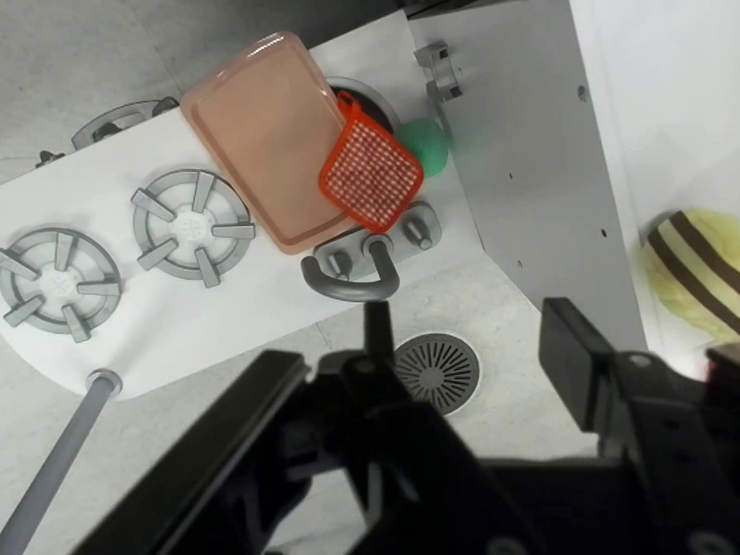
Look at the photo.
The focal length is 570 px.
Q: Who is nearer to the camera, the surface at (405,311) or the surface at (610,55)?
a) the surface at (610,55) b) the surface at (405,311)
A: a) the surface at (610,55)
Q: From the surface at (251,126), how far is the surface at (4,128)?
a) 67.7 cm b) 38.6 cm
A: a) 67.7 cm
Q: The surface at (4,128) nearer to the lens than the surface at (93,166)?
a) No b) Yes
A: a) No
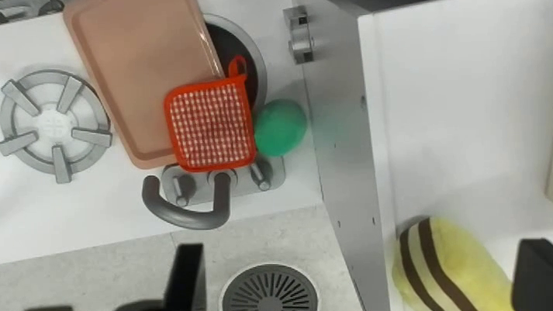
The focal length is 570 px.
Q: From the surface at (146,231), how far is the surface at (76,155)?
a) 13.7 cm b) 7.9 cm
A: a) 13.7 cm
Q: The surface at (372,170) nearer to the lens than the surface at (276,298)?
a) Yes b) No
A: a) Yes
